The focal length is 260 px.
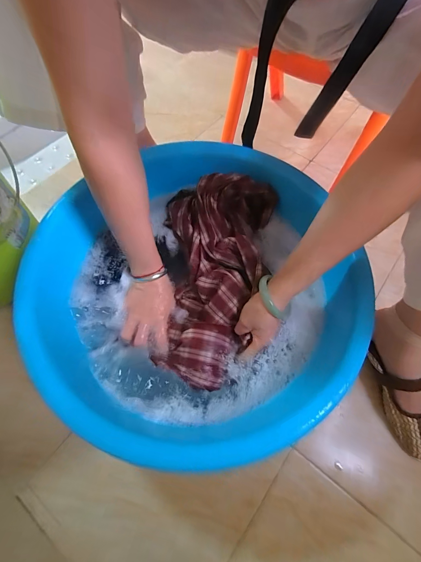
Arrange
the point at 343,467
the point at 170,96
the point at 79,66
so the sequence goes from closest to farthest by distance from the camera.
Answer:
the point at 79,66 → the point at 343,467 → the point at 170,96

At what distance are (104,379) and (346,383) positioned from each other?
0.33m

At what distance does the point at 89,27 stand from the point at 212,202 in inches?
9.96

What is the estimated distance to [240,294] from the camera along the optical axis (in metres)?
0.41

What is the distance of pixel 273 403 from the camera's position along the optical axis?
0.37 m

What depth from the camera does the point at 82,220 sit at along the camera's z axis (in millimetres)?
455

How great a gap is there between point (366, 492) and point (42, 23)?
678 millimetres

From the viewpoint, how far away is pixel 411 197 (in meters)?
0.25

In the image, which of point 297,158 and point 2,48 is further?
point 297,158

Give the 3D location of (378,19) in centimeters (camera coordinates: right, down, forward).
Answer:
(18.7, -29.0, 29.2)

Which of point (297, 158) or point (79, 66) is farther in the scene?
point (297, 158)

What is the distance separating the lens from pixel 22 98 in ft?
1.17

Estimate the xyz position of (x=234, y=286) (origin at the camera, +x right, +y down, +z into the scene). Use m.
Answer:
(0.039, 0.008, 0.417)

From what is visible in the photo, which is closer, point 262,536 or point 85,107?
point 85,107

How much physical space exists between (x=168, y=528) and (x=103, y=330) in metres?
0.32

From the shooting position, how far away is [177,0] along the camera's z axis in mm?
353

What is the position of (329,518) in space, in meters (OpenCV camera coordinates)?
(0.177, 0.351, 0.390)

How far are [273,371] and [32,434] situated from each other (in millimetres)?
462

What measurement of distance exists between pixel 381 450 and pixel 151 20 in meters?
0.74

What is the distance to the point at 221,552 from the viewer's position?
1.228ft

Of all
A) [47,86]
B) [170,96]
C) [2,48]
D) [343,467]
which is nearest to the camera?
[2,48]

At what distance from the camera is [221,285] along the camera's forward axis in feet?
1.37

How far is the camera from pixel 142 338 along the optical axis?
1.458ft
